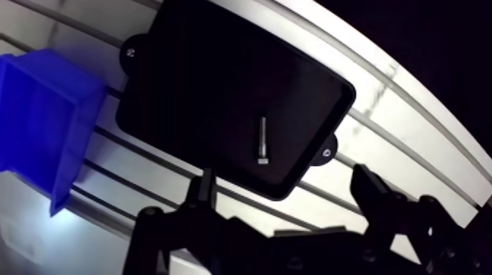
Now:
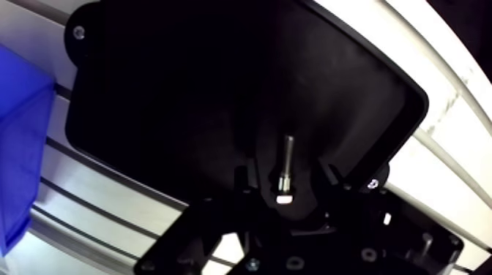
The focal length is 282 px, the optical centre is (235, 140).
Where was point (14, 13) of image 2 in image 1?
[78, 36]
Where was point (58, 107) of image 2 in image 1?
[108, 104]
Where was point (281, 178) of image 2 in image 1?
[260, 147]
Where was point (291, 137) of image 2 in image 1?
[264, 118]
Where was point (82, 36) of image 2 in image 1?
[132, 55]
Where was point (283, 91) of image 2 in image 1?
[258, 88]
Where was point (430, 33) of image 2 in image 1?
[356, 45]
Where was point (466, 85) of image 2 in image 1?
[392, 79]
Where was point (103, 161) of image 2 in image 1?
[141, 138]
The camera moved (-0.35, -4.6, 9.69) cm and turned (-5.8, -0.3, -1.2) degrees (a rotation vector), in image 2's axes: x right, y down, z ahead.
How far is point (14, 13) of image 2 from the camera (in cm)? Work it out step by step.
Same point in image 1: (78, 36)
Lens distortion: too large to triangulate
Depth by eye ≈ 13.7 cm
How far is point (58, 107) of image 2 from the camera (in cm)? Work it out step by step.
Same point in image 1: (108, 104)
Lens distortion: too large to triangulate
Depth by eye ≈ 17.6 cm
